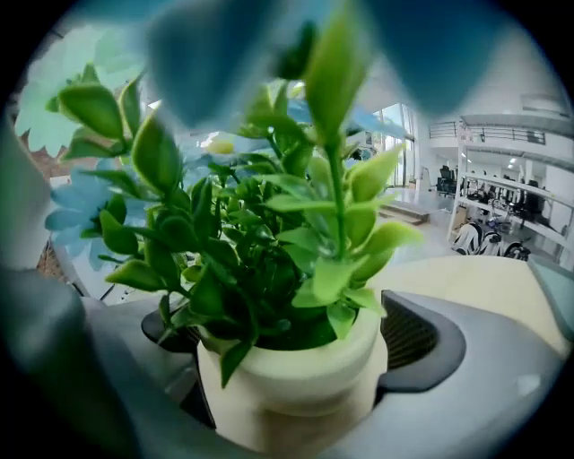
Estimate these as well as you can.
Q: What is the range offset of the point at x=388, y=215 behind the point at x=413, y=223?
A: Roughly 0.47m.
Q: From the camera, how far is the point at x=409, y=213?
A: 2.10m or so.
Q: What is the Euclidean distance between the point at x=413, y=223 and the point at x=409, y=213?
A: Roughly 0.35m in a straight line.
